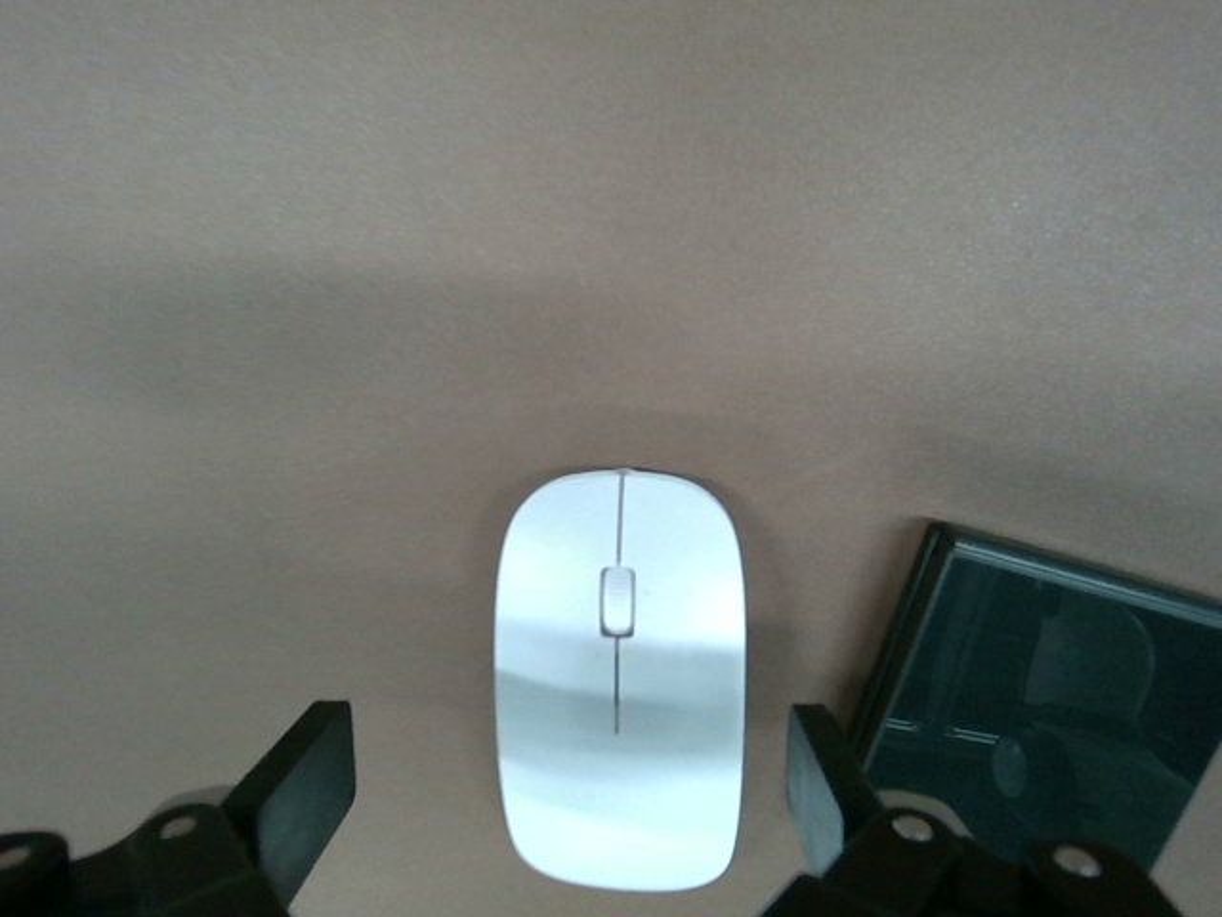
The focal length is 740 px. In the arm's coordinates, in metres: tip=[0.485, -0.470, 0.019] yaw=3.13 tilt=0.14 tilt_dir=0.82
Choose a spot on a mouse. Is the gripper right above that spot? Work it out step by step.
Mouse: pixel (621, 583)
Going straight down, the gripper lands at: (570, 745)
Gap right in the image: about 0.012 m
Gap up in the image: about 0.038 m
Image right, in the arm's axes = (cos(yaw), sin(yaw)) = (cos(3.13), sin(3.13)) = (-1.000, 0.012)
Image up, in the arm's axes = (-sin(yaw), cos(yaw)) = (-0.012, -1.000)
Move = gap right * image right + gap up * image up = 0.012 * (-1.000, 0.012) + 0.038 * (-0.012, -1.000) = (-0.012, -0.038) m
New position = tip + move = (0.485, -0.470) + (-0.012, -0.038) = (0.473, -0.508) m
Distance to move = sqrt((-0.012)^2 + (-0.038)^2) = 0.040 m
Lined up (within 0.02 m)? 0.040 >= 0.02, so no
